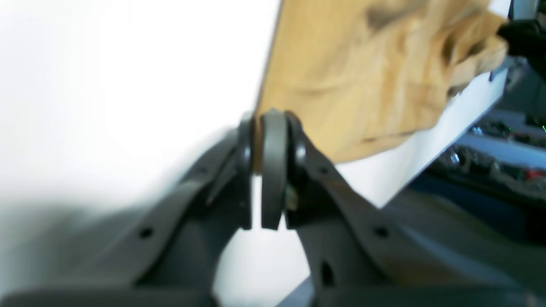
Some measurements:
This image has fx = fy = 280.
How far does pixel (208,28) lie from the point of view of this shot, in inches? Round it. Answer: 4 inches
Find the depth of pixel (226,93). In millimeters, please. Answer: 123 millimeters
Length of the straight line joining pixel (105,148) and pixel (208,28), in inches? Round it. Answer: 2 inches
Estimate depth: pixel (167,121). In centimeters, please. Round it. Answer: 11 centimeters
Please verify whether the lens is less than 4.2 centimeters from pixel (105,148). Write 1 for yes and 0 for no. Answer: 0
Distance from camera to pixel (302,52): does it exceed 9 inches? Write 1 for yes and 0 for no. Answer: 0
